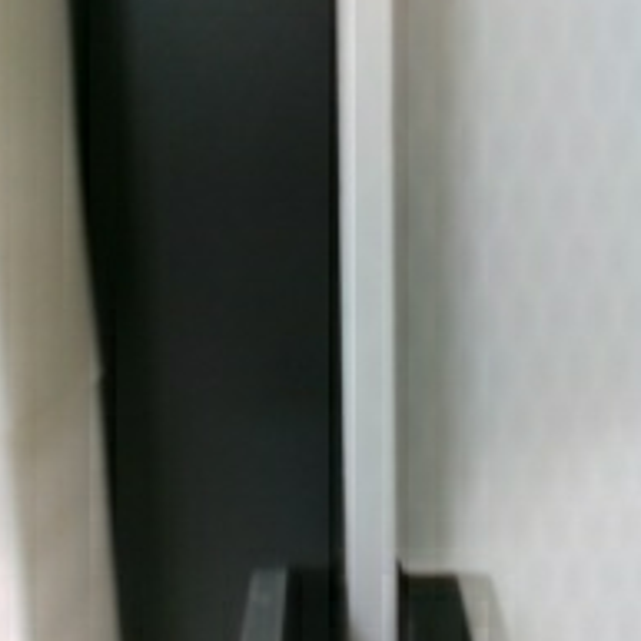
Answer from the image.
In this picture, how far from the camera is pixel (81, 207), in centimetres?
11.1

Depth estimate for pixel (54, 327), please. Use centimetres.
10.0

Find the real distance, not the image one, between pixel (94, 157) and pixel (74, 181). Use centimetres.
0.5

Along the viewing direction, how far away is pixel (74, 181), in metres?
0.109

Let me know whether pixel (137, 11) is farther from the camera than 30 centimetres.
No.

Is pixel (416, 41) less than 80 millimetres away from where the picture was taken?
No.

